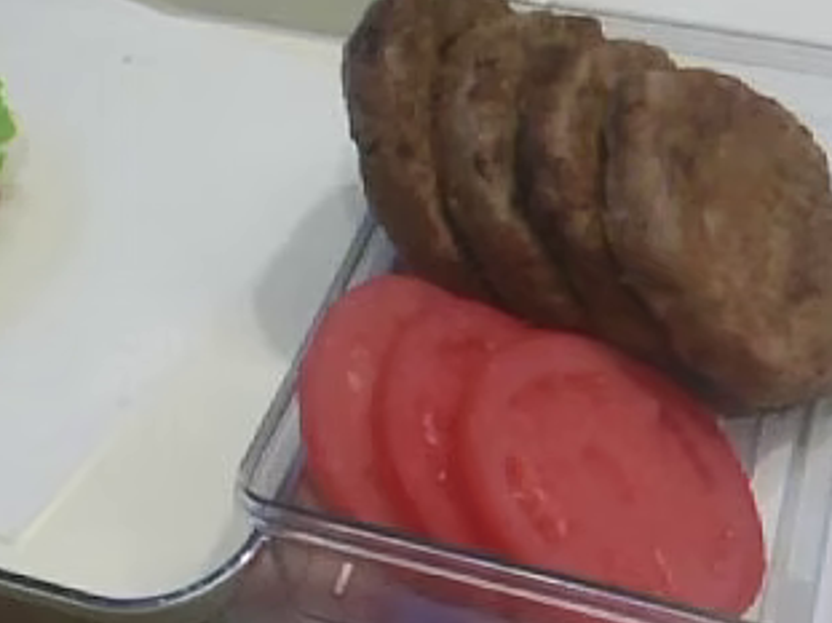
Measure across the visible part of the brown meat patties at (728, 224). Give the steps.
Real span ~ 8.6 cm
Opposite edges: (667, 74), (801, 403)
Span in pixels = sqrt((801 - 667)**2 + (403 - 74)**2) = 355 px
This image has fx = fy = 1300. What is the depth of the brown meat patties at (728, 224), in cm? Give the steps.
Distance = focal length * real span / span in pixels = 1300 * 8.6 / 355 = 31.5 cm
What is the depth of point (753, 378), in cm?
30.7
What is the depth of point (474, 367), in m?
0.290
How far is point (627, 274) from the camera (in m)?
0.301
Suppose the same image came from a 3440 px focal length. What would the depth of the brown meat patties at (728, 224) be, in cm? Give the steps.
Distance = focal length * real span / span in pixels = 3440 * 8.6 / 355 = 83.3 cm
